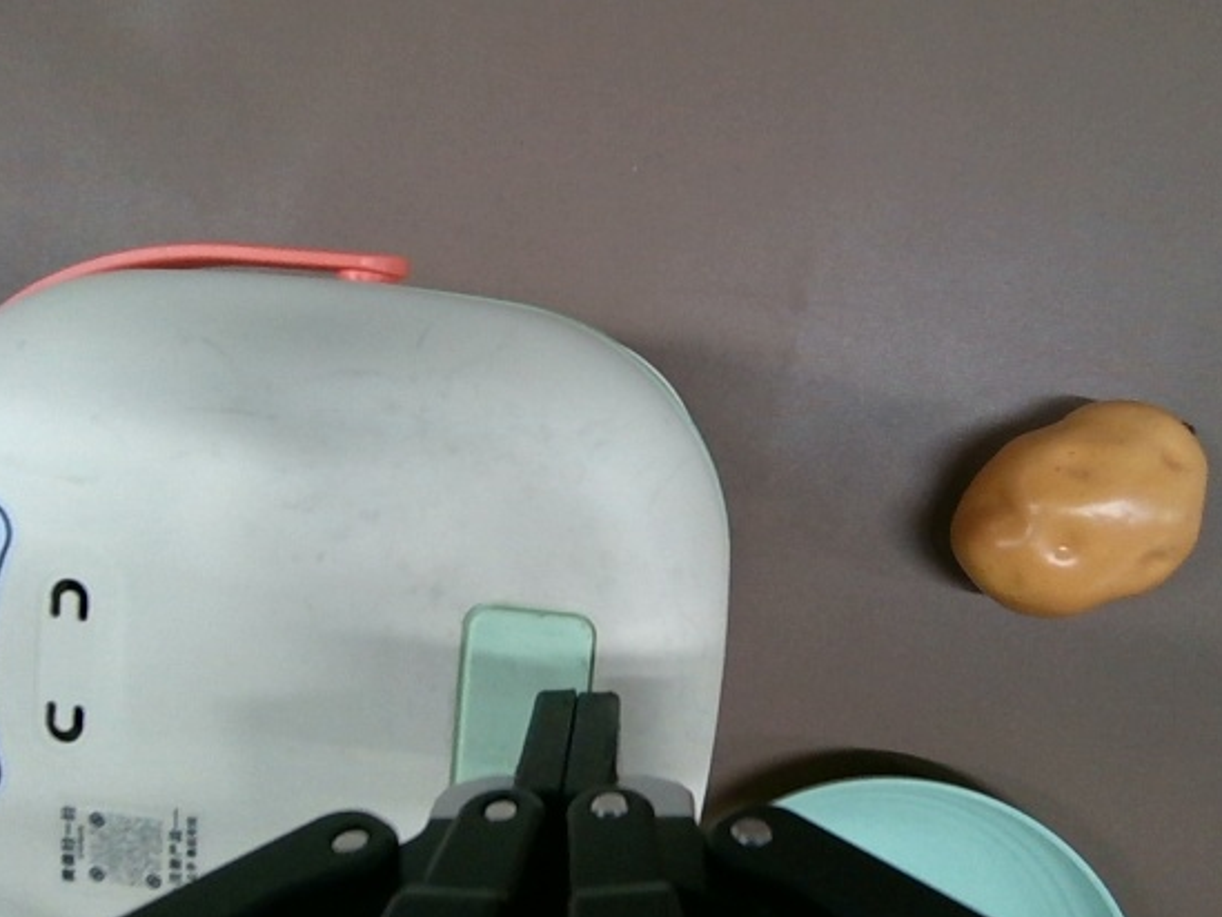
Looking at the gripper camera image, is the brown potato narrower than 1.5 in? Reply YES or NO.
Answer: NO
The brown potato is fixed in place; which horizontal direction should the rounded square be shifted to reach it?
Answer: right
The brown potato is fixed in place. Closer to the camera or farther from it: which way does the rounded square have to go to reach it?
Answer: farther
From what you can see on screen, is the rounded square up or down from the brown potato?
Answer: down
